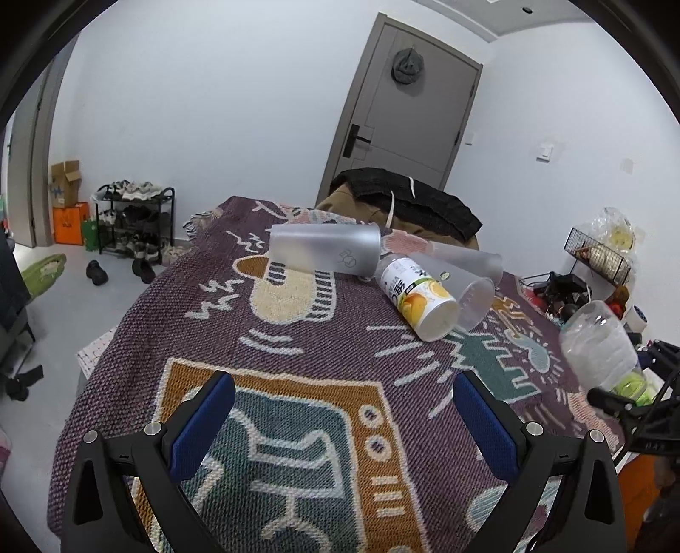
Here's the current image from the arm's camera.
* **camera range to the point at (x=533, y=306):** 58 centimeters.
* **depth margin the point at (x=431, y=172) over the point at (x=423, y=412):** 148 centimeters.
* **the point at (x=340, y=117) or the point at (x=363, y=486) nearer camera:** The point at (x=363, y=486).
